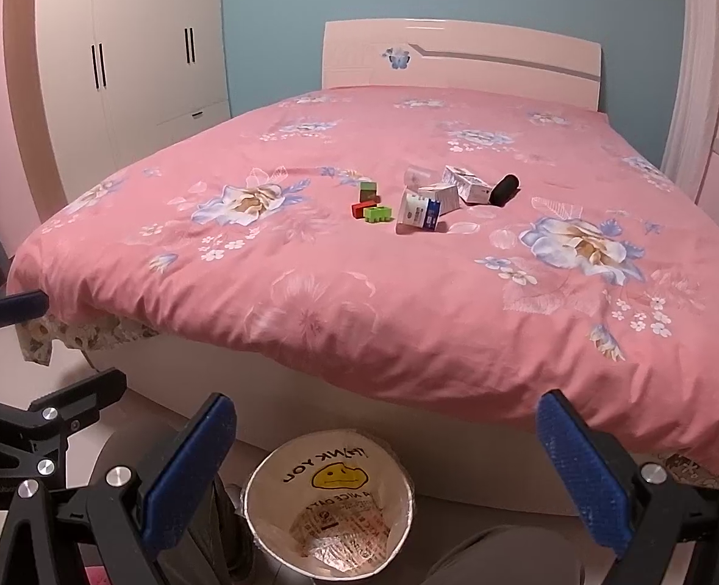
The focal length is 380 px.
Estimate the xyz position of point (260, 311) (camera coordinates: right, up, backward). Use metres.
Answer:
(-0.115, -0.021, -0.424)

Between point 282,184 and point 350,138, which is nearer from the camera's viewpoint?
point 282,184

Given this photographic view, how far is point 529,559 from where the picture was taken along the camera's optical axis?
0.246 metres

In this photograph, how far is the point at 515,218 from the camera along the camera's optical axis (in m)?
0.583

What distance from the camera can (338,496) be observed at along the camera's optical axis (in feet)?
2.197

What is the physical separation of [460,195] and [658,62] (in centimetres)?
215.3

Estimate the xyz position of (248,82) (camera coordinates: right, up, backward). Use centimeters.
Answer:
(-88.2, 160.7, -248.2)

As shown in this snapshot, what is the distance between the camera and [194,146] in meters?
1.120

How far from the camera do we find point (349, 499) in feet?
2.214

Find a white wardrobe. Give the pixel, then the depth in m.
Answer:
(128, 47), 1.562 m

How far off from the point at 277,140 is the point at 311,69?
1606 mm

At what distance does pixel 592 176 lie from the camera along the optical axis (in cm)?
79.8

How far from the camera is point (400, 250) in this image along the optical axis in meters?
0.491

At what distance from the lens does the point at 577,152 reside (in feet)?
3.229

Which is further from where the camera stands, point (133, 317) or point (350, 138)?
point (350, 138)

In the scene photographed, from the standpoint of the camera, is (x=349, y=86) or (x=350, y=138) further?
(x=349, y=86)

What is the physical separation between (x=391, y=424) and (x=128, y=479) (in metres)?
0.522

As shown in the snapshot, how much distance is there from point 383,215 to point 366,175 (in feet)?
0.712
